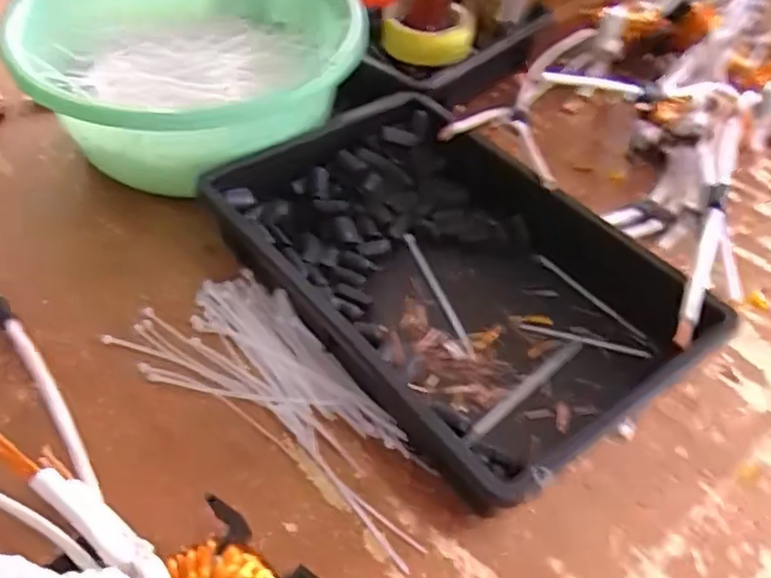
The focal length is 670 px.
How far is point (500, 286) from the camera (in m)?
0.510
